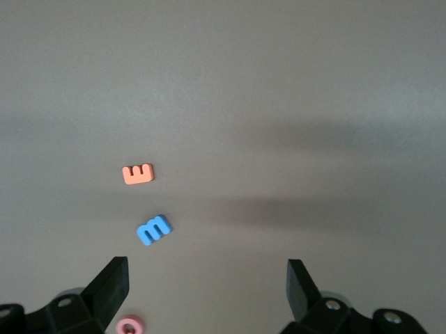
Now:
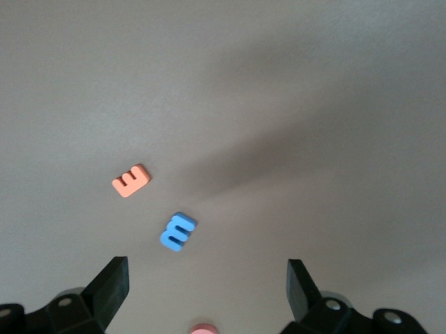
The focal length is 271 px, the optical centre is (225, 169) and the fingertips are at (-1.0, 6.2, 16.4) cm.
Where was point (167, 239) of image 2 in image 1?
[142, 232]
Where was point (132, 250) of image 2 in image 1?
[110, 228]
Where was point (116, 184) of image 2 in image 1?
[125, 170]
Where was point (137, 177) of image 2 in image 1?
[144, 173]
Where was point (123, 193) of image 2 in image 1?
[127, 180]
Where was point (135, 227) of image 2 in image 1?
[122, 211]
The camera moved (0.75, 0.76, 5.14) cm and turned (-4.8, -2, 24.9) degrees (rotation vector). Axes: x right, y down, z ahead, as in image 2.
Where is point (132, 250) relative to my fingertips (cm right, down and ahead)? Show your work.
In image 1: (110, 228)
Lens distortion: small
Corrected for the turn = (110, 228) rotated by (4.8, 2, -24.9) degrees = (152, 244)
Shift in x = 152 - 132 = 20 px
Pixels from centre = 152 - 225 = -73 px
Depth = (focal length × move right - pixels from centre × move ahead) / shift = (271 × 0.75 - (-73) × 5.14) / 20 = (203.25 - (-375.22)) / 20 = 578.47 / 20 = 28.9 cm
Right of the camera = (x - centre x) × depth / focal length = (132 - 225) × 28.9 / 271 = -9.9 cm
Down from the camera = (y - centre y) × depth / focal length = (250 - 169) × 28.9 / 271 = 8.6 cm
From the fingertips = (right, down, depth) - fingertips = (-9.9, 8.6, 28.9) - (-1.0, 6.2, 16.4) = (-8.9, 2.4, 12.5) cm
Would the fingertips close on that exact spot? no
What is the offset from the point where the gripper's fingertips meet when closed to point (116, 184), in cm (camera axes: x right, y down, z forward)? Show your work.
In image 1: (125, 170)
Lens distortion: small
Corrected for the turn = (125, 170) rotated by (4.8, 2, -24.9) degrees = (140, 188)
Shift in x = 140 - 116 = 24 px
Pixels from centre = 140 - 225 = -85 px
Depth = (focal length × move right - pixels from centre × move ahead) / shift = (271 × 0.75 - (-85) × 5.14) / 24 = (203.25 - (-436.9)) / 24 = 640.15 / 24 = 26.7 cm
Right of the camera = (x - centre x) × depth / focal length = (116 - 225) × 26.7 / 271 = -10.7 cm
Down from the camera = (y - centre y) × depth / focal length = (184 - 169) × 26.7 / 271 = 1.5 cm
From the fingertips = (right, down, depth) - fingertips = (-10.7, 1.5, 26.7) - (-1.0, 6.2, 16.4) = (-9.7, -4.7, 10.3) cm
Would the fingertips close on that exact spot? no
